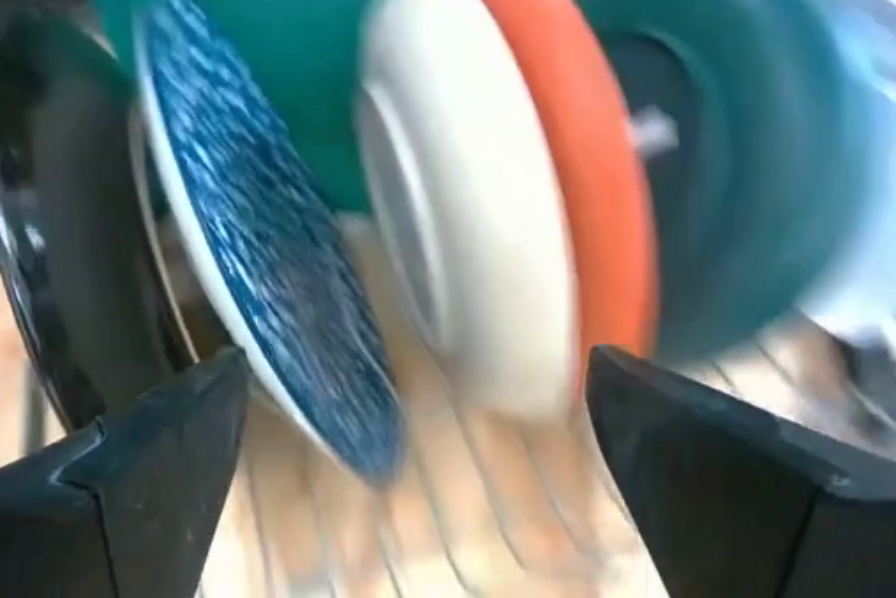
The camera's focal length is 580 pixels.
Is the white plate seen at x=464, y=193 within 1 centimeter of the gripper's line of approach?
No.

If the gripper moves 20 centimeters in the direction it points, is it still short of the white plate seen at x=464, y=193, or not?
No.

